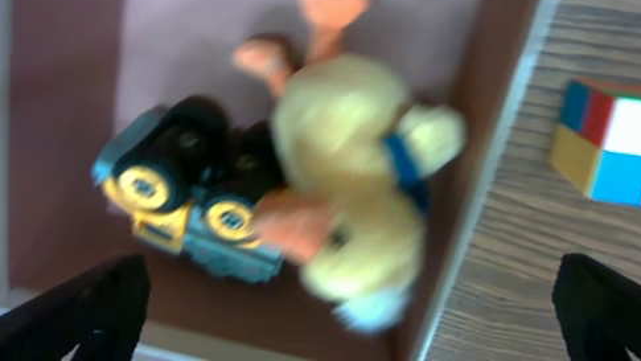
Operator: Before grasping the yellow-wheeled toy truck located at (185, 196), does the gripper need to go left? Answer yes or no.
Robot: Yes
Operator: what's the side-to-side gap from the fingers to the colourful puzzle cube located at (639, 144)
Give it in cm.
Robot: right: 13.1
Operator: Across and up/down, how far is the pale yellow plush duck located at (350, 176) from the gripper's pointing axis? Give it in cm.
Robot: right: 0.2 / down: 2.5
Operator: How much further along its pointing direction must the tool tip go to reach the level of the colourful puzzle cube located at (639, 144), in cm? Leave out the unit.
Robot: 9.8
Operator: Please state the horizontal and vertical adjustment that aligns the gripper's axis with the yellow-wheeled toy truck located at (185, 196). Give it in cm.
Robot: left: 7.5 / down: 4.4
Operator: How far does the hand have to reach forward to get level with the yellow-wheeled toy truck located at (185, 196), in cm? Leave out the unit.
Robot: 9.5
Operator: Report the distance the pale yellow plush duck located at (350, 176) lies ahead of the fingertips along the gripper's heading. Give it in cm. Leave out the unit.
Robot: 8.4
